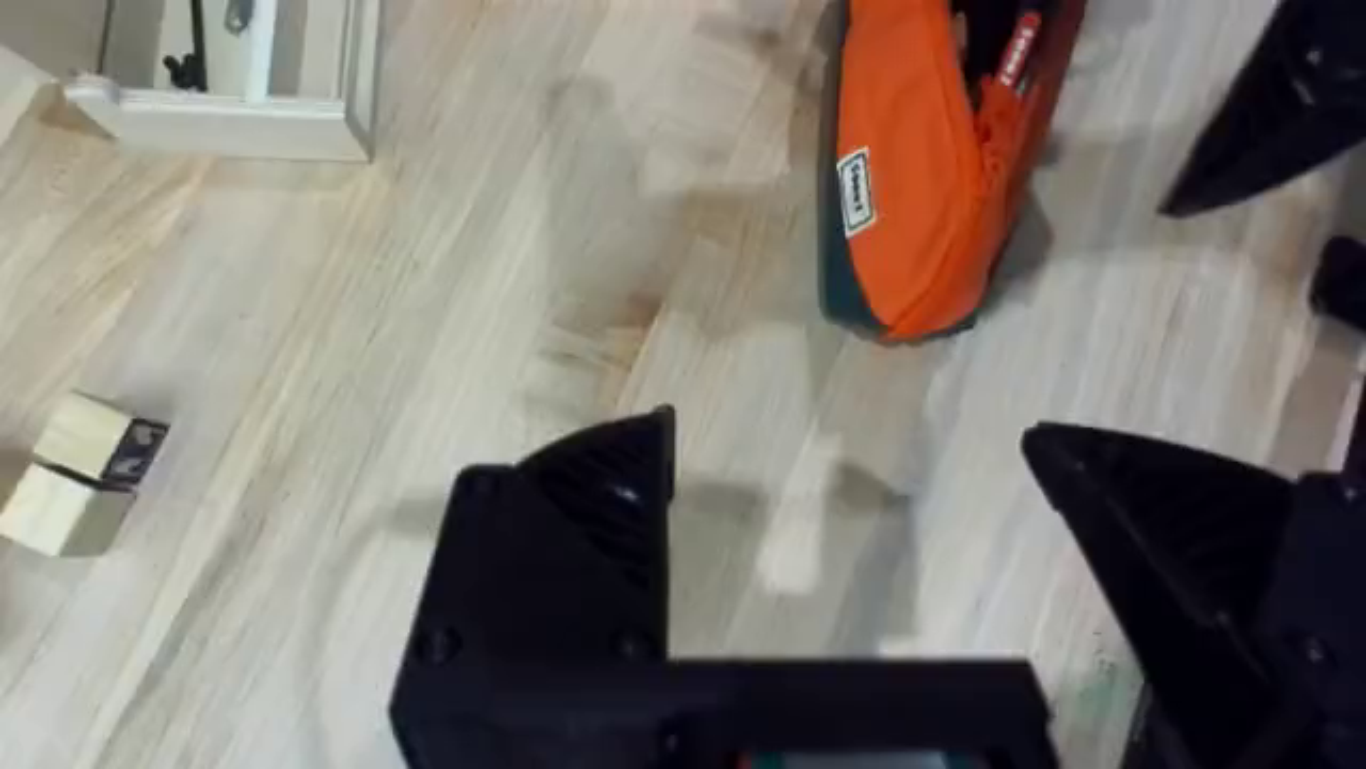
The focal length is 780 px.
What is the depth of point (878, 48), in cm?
35.2
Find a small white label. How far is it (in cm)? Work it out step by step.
Location: (856, 174)
Edges: (851, 154), (861, 230)
Apparent size = √((861 - 851)² + (230 - 154)²) = 77 px
Actual size ≈ 3.7 cm
Depth = focal length × actual size / apparent size = 780 × 3.7 / 77 = 37.5 cm
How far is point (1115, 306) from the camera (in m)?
0.412
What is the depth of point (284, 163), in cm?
38.5
